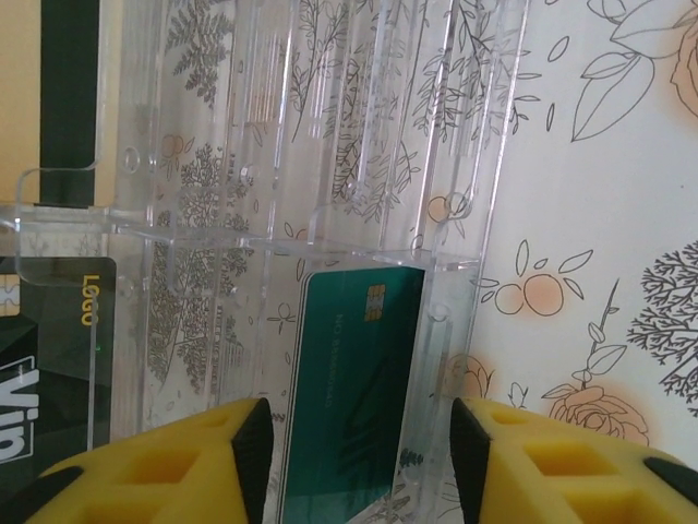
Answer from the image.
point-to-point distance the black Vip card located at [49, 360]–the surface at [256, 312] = 8.7 centimetres
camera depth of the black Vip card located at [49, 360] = 11.1 centimetres
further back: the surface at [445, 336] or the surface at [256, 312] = the surface at [256, 312]
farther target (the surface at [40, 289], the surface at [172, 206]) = the surface at [172, 206]
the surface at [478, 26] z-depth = 13.3 centimetres
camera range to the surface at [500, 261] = 13.4 centimetres
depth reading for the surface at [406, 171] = 14.8 centimetres
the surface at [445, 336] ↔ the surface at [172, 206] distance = 15.0 centimetres
